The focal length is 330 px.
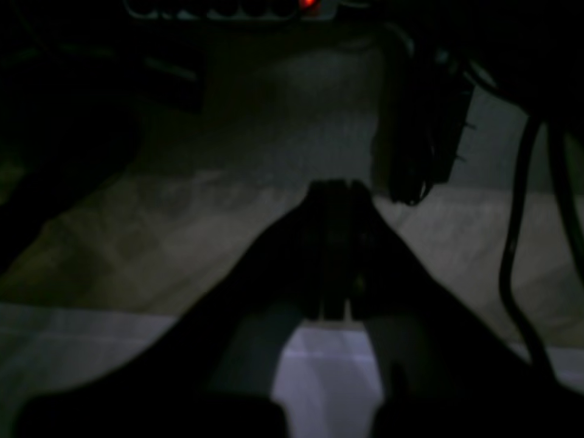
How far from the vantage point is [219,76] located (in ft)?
2.19

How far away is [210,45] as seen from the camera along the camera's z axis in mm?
631

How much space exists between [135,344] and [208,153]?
2.499ft

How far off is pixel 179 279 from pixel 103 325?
36.8cm

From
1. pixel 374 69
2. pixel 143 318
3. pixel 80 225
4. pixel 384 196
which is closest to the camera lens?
pixel 374 69

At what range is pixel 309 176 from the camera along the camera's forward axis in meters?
0.78

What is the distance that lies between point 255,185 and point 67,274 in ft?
2.43

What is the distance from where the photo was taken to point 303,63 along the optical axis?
0.62 meters

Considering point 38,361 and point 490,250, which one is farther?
point 38,361

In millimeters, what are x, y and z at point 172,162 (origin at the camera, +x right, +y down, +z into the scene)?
(-274, -132, 805)

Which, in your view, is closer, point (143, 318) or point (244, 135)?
point (244, 135)

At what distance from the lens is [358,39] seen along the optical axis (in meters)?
0.58

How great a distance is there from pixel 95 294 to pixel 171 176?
60.8 centimetres

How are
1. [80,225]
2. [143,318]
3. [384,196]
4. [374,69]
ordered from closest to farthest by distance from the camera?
[374,69] → [384,196] → [80,225] → [143,318]

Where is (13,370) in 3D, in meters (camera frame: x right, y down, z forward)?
(-0.889, 0.489, 1.150)

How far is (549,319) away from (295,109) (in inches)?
39.90

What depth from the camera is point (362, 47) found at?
0.59 metres

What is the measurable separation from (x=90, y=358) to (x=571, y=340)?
1.60m

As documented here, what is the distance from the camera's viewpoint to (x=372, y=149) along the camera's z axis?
27.68 inches

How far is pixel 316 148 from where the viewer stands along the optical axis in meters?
0.73

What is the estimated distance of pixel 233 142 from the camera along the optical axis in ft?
2.46

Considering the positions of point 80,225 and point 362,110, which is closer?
point 362,110

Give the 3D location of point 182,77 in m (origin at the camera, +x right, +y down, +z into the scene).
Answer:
(-0.200, -0.261, 0.638)
